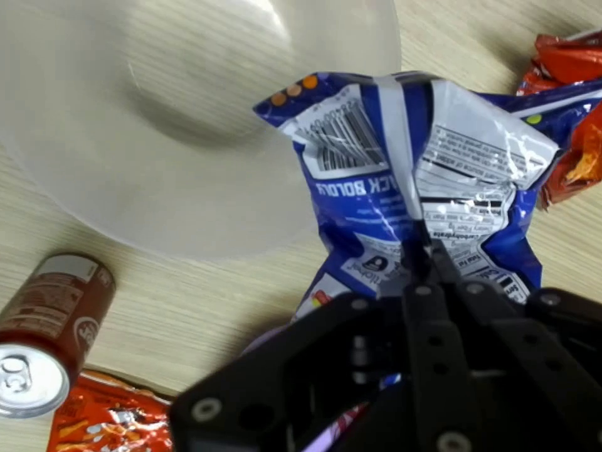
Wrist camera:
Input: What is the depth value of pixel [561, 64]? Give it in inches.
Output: ~11.0 inches
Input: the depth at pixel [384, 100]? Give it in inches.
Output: ~6.0 inches
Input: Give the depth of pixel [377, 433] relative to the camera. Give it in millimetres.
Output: ~79 millimetres
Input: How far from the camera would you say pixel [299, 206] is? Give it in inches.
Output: ~10.8 inches
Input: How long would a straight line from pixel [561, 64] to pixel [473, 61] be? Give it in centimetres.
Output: ~6.2 centimetres
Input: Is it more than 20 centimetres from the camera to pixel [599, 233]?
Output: yes
